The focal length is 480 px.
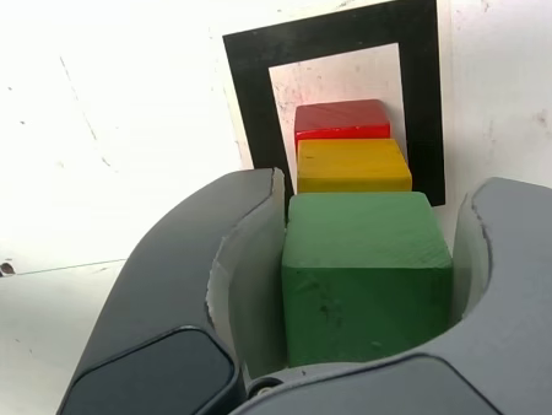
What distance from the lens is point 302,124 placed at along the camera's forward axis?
21.2 cm

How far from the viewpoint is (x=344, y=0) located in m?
0.214

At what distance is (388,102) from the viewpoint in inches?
9.20

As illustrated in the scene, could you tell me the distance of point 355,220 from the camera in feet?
0.416

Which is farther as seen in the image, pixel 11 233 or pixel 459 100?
pixel 11 233

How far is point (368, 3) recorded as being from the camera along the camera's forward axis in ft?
0.702

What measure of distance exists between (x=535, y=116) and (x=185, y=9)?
0.573 ft

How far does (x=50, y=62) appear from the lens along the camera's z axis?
9.19 inches

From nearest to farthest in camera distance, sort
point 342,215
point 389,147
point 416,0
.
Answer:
point 342,215
point 389,147
point 416,0

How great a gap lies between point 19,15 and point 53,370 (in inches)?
9.06

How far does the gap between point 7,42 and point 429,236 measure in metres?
0.218

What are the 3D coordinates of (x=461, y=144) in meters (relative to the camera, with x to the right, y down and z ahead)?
(0.094, -0.032, 0.241)

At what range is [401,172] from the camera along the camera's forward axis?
0.552 feet

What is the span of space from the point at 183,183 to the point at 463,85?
0.150m

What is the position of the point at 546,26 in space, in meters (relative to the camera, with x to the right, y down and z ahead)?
(0.122, -0.082, 0.214)

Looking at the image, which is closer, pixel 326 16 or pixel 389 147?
pixel 389 147

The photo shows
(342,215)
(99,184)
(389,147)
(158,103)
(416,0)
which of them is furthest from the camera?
(99,184)

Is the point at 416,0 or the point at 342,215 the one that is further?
the point at 416,0

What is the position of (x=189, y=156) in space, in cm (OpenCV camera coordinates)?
(-4.5, -2.6, 25.2)

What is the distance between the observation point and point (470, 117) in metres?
0.235

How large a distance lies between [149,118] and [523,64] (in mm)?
182

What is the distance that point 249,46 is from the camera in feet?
0.739

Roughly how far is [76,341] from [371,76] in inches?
9.80
